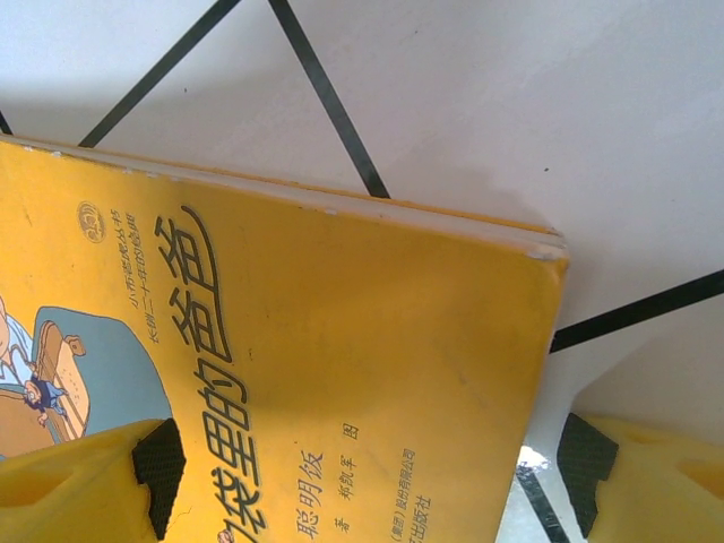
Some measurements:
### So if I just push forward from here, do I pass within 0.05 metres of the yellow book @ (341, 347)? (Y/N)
Y

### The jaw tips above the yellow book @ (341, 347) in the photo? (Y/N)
N

